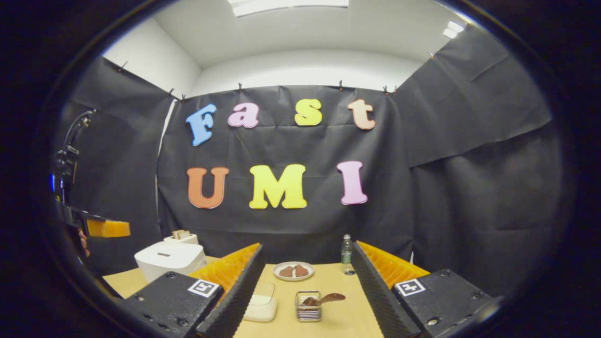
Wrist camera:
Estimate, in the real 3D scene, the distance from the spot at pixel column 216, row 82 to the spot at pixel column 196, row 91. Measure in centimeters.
28.5 centimeters.
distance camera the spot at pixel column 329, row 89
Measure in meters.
1.234 meters.
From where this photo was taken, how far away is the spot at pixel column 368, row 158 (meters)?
1.071 meters.
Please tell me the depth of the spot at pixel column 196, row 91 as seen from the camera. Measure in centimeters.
161.1 centimeters.
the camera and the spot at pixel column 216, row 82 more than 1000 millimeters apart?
Yes.
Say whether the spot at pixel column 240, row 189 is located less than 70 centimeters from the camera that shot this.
No.
